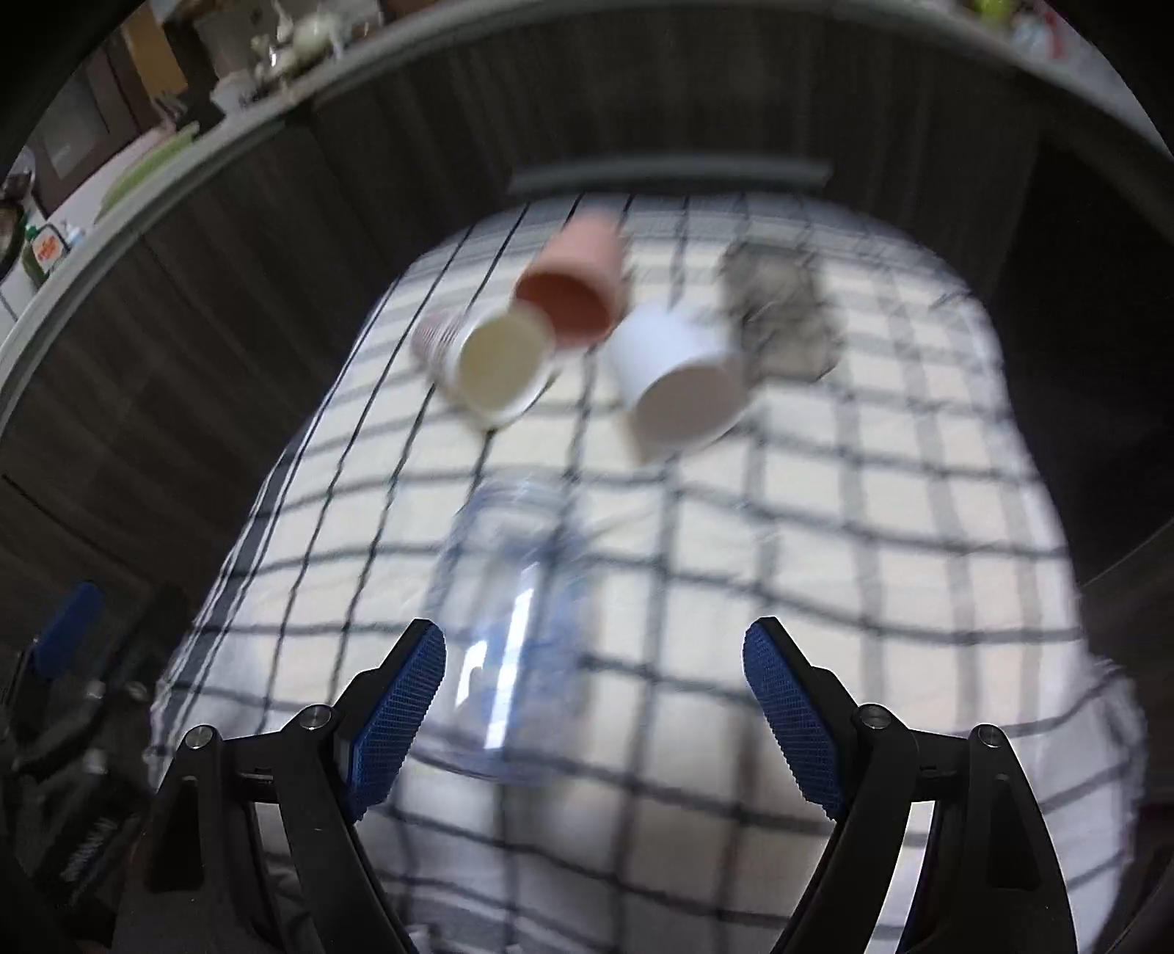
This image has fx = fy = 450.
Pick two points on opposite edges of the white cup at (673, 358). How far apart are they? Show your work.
Actual size: about 8.3 cm
Opposite edges: (656, 303), (701, 446)
Size in the image = sqrt((701 - 656)^2 + (446 - 303)^2) = 150 px
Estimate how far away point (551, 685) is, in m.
0.20
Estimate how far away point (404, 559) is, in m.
0.25
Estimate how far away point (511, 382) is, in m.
0.28
